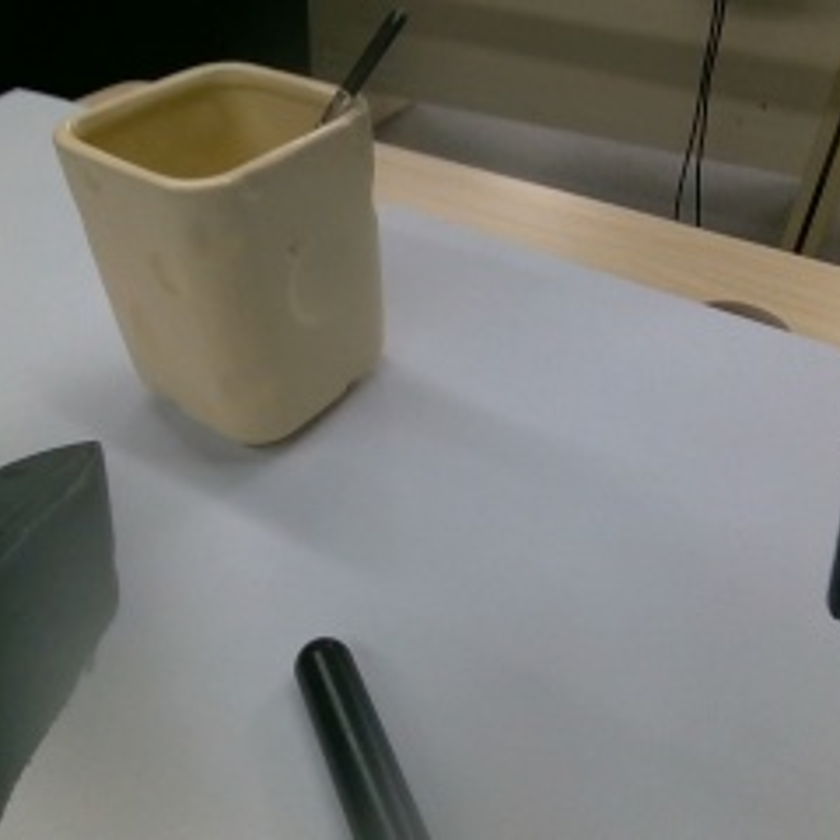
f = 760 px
Relative to the camera, the cup sits at a depth of 22.2 centimeters.
The distance from the camera to the thin brush is 23.4 centimeters.
Measured in 3D, the distance from the cup at column 232, row 246 to the thin brush at column 362, row 64 is 7.1 centimeters.
A gripper closing on the cup needs an opening of about 9.8 centimeters.
